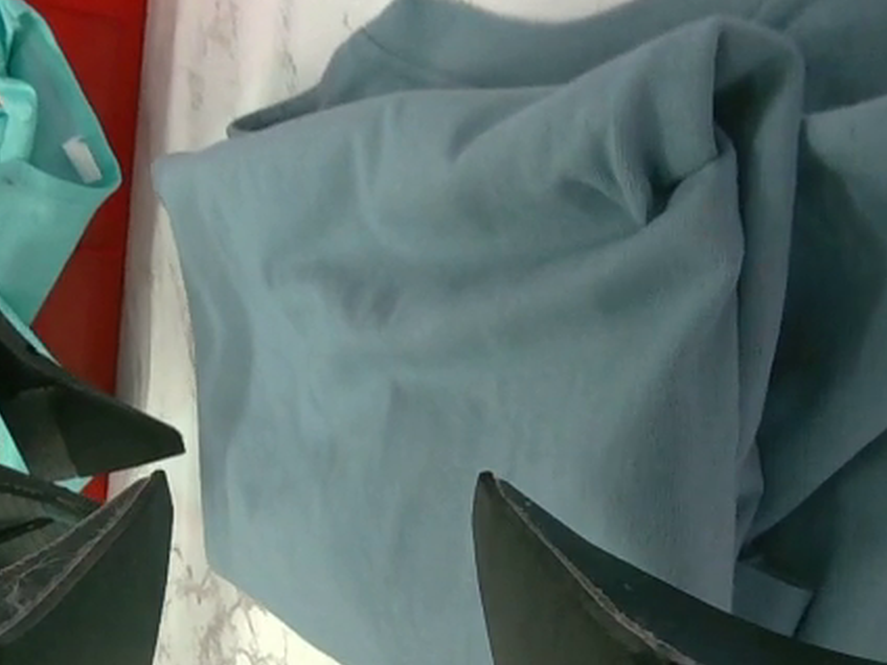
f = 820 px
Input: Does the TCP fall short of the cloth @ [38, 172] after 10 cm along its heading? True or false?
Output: true
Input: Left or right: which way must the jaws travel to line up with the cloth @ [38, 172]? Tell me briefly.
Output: Left, I think.
